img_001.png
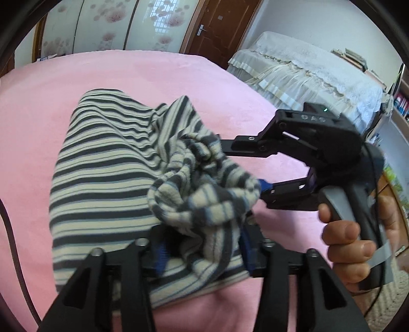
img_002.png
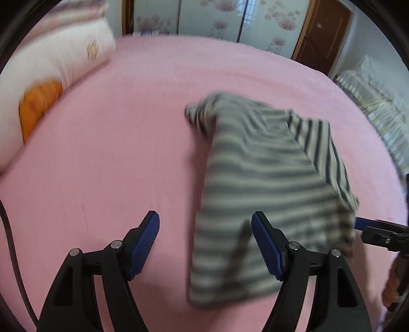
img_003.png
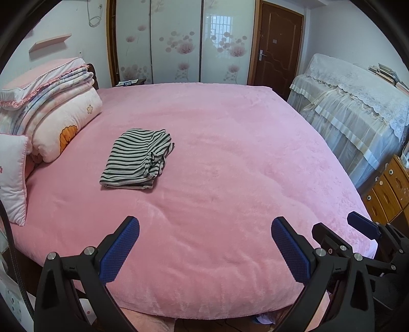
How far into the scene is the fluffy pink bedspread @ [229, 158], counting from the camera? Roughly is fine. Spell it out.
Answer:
fifty-seven centimetres
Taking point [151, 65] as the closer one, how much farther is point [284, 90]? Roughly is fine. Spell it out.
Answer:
seventy-seven centimetres
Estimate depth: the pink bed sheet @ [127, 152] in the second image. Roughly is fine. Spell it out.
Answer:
twenty-two centimetres
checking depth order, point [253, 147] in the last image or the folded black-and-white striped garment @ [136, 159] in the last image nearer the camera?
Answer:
the folded black-and-white striped garment @ [136, 159] in the last image
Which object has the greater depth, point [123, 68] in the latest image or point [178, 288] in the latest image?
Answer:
point [123, 68] in the latest image
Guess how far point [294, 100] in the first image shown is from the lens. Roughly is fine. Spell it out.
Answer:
ninety-three centimetres
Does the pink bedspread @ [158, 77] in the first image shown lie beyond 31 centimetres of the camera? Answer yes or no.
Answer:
yes
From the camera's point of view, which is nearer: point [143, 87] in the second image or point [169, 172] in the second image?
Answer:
point [169, 172] in the second image
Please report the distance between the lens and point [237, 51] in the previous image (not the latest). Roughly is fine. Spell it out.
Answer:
seventy-one centimetres
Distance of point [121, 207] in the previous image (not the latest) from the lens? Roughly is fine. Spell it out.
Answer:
eighteen centimetres
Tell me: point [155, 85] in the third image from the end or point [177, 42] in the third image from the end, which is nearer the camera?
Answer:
point [155, 85] in the third image from the end
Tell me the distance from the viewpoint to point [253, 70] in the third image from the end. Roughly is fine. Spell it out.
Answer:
one hundred twenty-eight centimetres
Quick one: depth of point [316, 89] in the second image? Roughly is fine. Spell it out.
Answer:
fifty-five centimetres
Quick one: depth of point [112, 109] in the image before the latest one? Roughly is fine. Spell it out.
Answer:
twenty-eight centimetres
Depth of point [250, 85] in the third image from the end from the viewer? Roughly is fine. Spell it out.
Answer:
one hundred twenty-six centimetres
